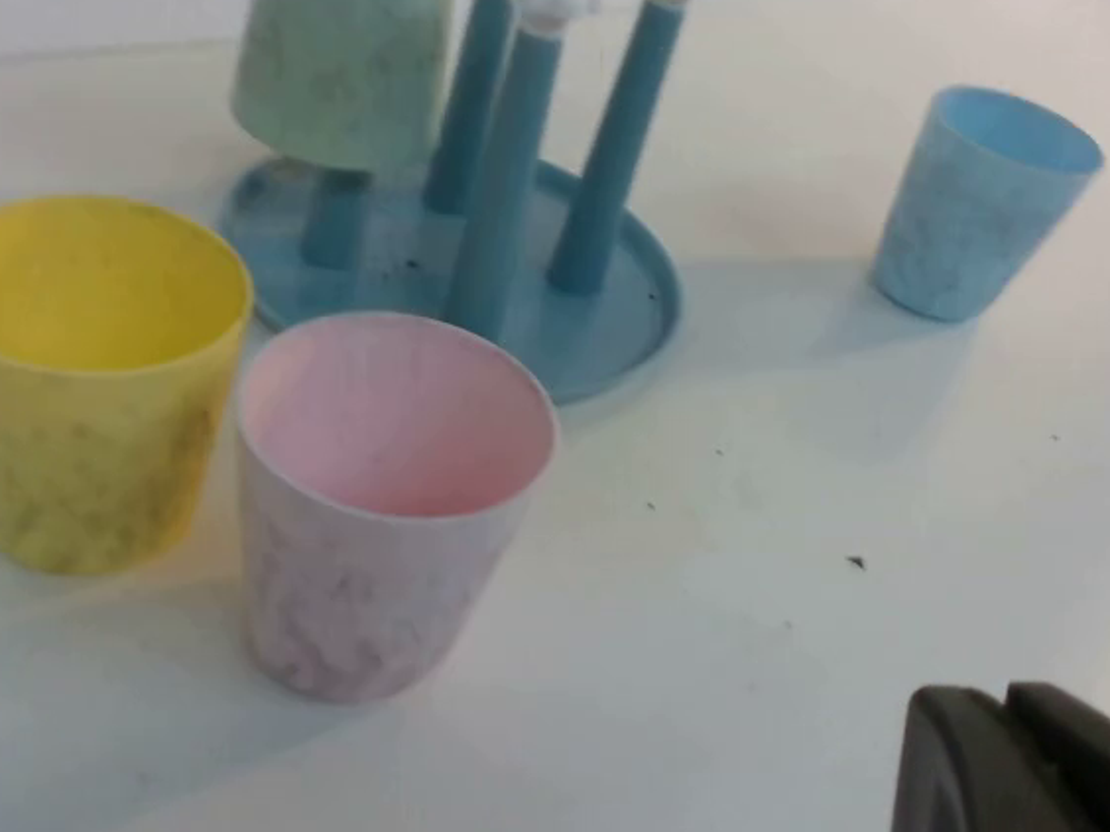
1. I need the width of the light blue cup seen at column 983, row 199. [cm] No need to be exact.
Approx. 7 centimeters
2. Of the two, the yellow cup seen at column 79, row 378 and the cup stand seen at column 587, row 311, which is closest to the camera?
The yellow cup
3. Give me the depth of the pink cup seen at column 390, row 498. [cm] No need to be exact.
Approx. 34 centimeters
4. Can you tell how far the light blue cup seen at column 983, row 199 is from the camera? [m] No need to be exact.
Approx. 0.52 meters
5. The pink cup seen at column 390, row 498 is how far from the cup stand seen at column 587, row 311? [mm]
Approx. 179 millimeters
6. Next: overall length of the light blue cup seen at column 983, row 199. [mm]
Approx. 105 millimeters
